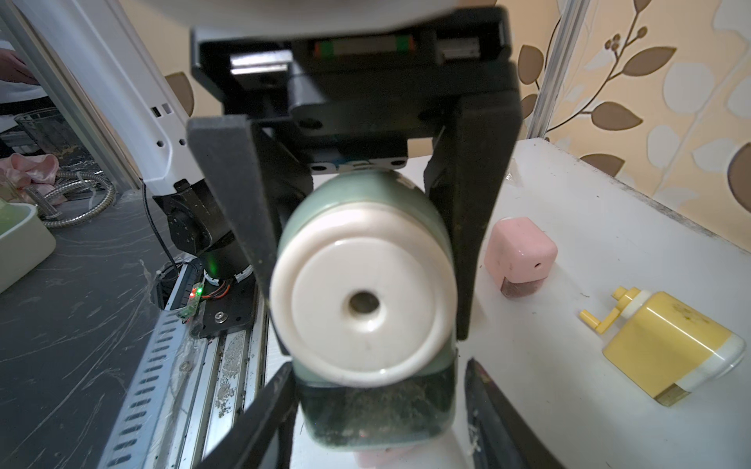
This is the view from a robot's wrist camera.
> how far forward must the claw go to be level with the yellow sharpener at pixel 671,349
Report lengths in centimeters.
10.5 cm.
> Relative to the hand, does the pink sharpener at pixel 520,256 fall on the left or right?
Right.
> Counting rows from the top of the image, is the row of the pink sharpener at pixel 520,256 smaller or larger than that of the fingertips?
Smaller.
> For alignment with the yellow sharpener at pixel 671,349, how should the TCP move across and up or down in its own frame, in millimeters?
257 mm to the right, then 106 mm down.
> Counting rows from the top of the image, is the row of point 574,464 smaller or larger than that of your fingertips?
Larger.
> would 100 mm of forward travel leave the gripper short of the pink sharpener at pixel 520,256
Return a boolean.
True
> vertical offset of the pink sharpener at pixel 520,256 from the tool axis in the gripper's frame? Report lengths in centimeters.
7.6 cm down.
